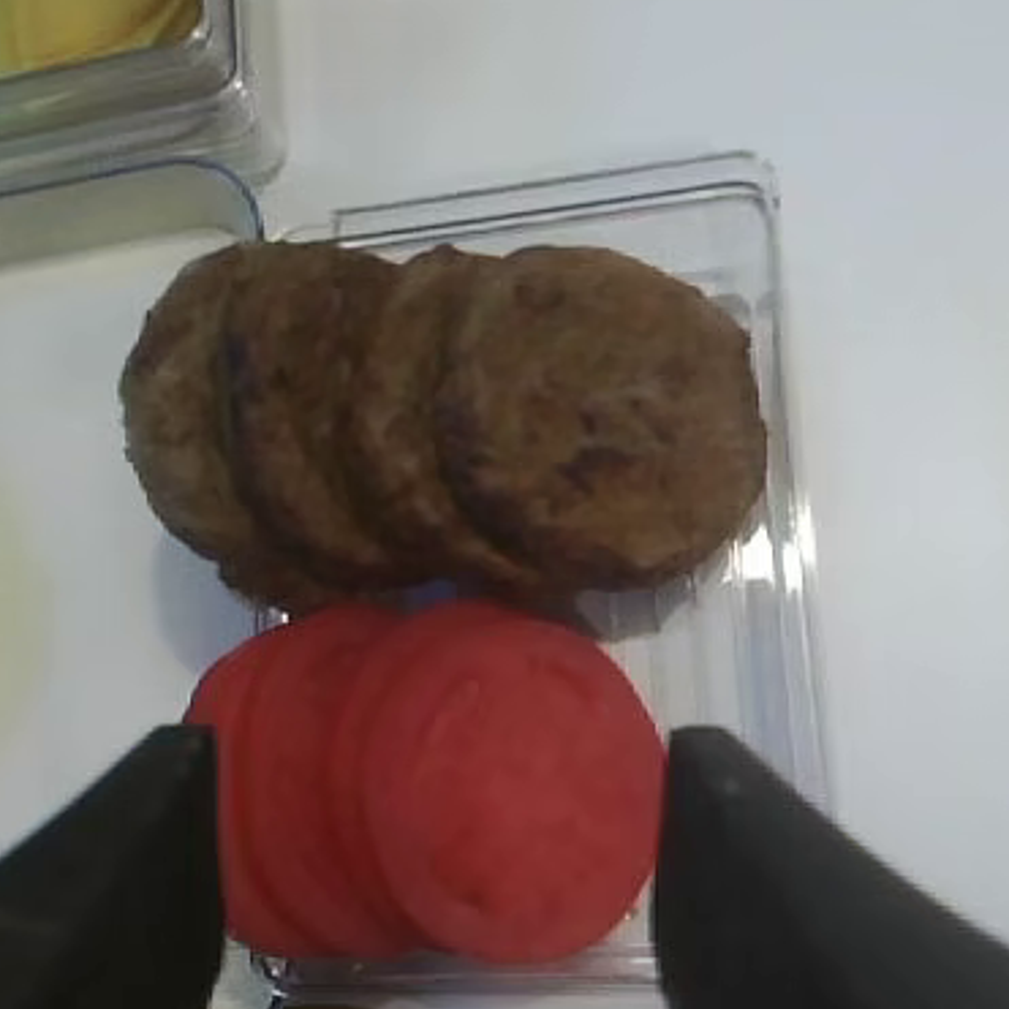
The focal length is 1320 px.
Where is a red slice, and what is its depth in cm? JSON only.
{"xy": [518, 754], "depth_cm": 31.5}
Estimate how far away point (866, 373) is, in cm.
35.3
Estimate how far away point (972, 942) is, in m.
0.082
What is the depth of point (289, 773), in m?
0.299
